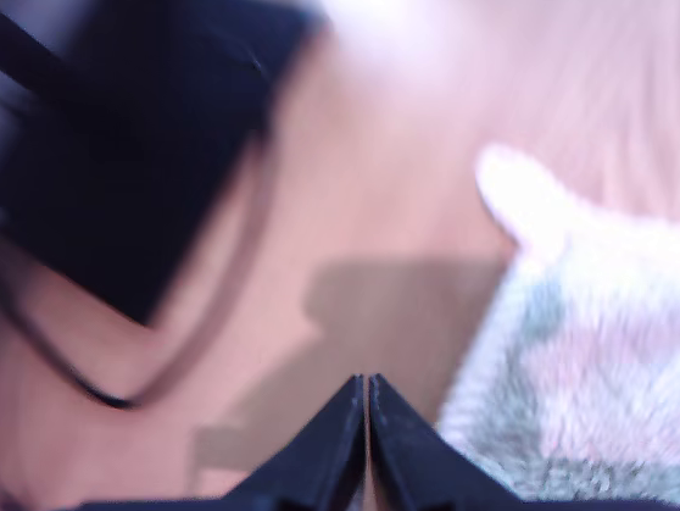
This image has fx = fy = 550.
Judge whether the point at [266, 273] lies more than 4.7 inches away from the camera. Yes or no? yes
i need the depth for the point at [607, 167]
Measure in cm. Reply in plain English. The distance between the lens and the point at [607, 167] is 20.8 centimetres.
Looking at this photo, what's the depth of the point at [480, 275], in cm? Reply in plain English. The point at [480, 275] sits 21.3 centimetres from the camera.
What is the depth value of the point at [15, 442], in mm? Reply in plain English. Along the camera's viewing axis, the point at [15, 442] is 272 millimetres out.
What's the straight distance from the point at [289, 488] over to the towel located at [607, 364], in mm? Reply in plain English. The segment joining the point at [289, 488] and the towel located at [607, 364] has a length of 144 millimetres.
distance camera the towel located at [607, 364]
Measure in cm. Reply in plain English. From where the picture was taken, the towel located at [607, 364] is about 18.6 centimetres away.
